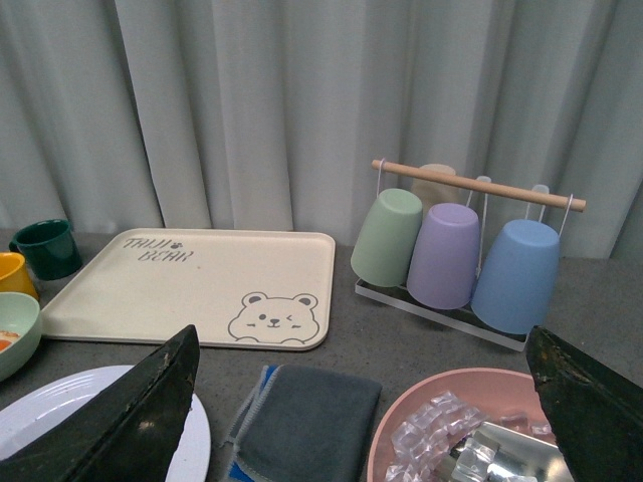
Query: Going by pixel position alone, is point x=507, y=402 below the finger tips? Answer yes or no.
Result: Yes.
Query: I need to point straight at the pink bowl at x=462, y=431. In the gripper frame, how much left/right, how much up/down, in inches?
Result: To center the pink bowl at x=462, y=431 on the tool axis, the gripper moves 3.8 in to the right and 7.7 in down.
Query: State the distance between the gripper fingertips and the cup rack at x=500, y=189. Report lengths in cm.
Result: The fingertips are 42.8 cm from the cup rack at x=500, y=189.
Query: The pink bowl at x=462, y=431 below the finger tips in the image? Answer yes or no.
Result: Yes.
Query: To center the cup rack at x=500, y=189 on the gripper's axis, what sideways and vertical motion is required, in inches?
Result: Aligning the claw with the cup rack at x=500, y=189 in gripper coordinates takes 7.9 in to the right and 4.2 in down.
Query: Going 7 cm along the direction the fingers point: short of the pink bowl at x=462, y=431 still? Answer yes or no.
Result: Yes.
